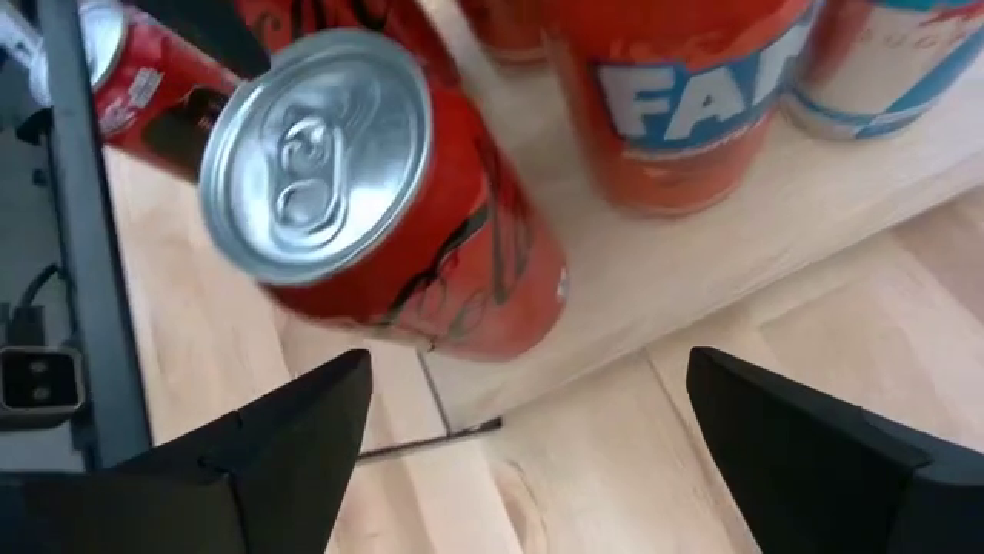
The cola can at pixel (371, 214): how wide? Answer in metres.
Approximately 0.055m
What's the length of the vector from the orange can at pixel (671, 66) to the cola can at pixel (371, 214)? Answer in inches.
Approximately 2.7in
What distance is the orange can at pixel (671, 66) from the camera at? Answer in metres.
Approximately 0.102m
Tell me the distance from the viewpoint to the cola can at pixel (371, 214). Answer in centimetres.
Approximately 8.9cm
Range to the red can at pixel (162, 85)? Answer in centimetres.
Approximately 21.7cm
